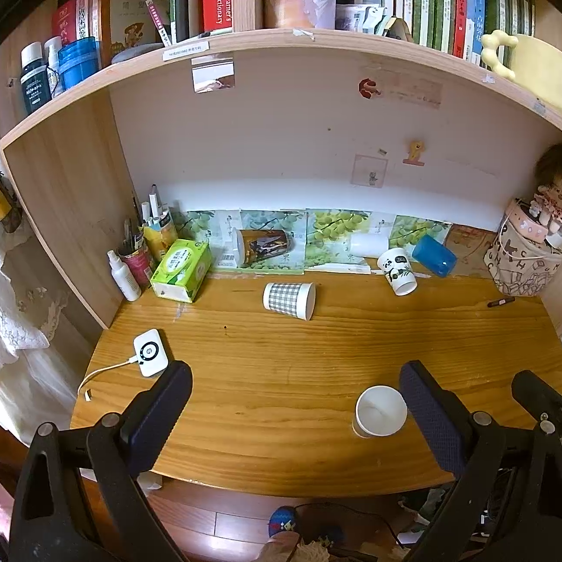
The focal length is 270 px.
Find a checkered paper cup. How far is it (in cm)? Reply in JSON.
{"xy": [288, 299], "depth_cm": 47.0}
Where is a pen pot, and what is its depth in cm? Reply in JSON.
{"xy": [137, 255], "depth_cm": 50.4}
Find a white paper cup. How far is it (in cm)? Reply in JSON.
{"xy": [380, 412], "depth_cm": 32.4}
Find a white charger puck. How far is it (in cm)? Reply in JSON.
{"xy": [150, 352], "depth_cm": 43.2}
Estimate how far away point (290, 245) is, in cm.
64.8
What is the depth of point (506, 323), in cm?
48.6
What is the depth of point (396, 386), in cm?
41.2
